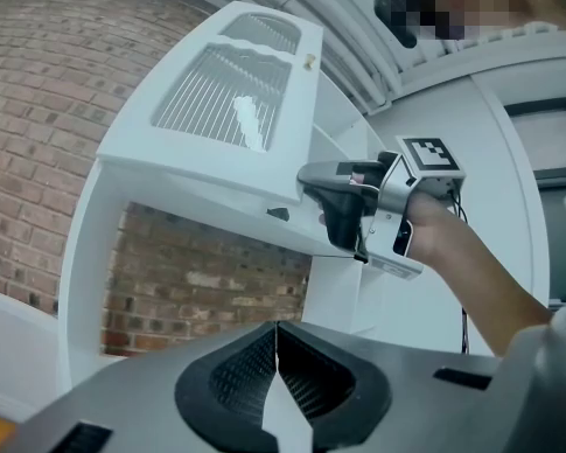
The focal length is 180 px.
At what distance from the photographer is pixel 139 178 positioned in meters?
0.24

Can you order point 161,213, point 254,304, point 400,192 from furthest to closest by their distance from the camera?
point 254,304, point 161,213, point 400,192

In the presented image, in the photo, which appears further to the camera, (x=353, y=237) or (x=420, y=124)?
(x=420, y=124)

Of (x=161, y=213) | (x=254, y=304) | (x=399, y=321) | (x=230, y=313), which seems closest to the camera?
(x=161, y=213)

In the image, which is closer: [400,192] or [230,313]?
[400,192]

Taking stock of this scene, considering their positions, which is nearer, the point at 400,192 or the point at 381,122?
the point at 400,192

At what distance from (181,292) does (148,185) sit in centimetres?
37.8

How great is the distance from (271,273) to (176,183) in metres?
0.56

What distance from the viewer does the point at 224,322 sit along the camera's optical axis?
570mm

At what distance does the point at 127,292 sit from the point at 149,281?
0.07 m

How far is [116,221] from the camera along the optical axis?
33.8 cm

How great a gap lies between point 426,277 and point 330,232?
866 millimetres

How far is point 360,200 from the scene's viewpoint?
205 mm

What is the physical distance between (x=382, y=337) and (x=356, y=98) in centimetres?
165.8

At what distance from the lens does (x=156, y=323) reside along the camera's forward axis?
428 millimetres

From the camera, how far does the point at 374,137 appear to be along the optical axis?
31.66 inches

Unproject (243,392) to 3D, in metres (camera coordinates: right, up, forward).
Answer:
(-0.019, -0.083, 0.065)

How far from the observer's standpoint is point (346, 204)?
0.712 ft

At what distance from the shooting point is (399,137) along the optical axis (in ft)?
0.56

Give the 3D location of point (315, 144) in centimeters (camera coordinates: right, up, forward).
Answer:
(10.8, 27.0, 55.0)

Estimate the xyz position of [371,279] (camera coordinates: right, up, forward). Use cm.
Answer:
(42.1, -24.7, 76.6)

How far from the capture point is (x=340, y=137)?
80.5 cm

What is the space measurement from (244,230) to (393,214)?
0.42 metres
